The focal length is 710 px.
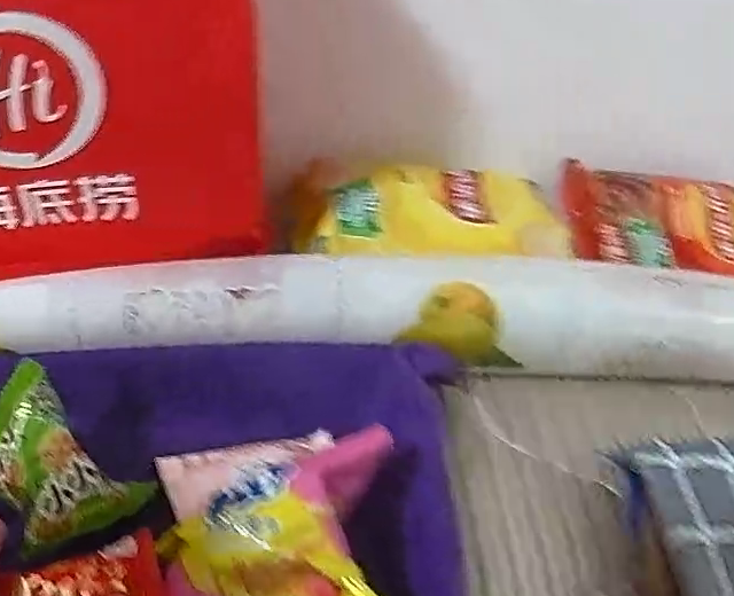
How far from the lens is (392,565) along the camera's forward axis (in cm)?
26.6

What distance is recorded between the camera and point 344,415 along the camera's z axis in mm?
331

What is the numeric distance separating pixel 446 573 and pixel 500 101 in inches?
12.91

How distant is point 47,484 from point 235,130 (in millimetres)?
185

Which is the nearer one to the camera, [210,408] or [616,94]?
[210,408]

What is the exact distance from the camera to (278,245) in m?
0.422

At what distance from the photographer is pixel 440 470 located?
0.957 ft

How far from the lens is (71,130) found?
308 mm

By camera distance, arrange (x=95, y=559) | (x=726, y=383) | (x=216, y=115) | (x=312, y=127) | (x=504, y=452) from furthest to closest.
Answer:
(x=312, y=127), (x=726, y=383), (x=504, y=452), (x=216, y=115), (x=95, y=559)

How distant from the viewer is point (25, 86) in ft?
0.951

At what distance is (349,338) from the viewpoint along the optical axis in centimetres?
34.0

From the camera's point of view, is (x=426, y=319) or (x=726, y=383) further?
(x=726, y=383)

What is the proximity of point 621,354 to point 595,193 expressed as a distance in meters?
0.136

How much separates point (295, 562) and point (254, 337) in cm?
13.7

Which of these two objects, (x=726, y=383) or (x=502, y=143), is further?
(x=502, y=143)

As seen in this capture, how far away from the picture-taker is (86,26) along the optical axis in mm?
280

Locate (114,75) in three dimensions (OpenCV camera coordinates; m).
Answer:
(-0.105, -0.106, 0.297)

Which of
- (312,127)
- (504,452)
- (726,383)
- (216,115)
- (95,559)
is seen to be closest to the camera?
(95,559)

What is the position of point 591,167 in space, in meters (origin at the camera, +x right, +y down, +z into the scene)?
(0.170, -0.104, 0.509)

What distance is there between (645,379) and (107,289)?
0.308 metres

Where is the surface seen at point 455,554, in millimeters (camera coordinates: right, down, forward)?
(37, 96, 261)

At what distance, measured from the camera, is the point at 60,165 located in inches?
12.60

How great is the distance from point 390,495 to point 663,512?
12.4 centimetres
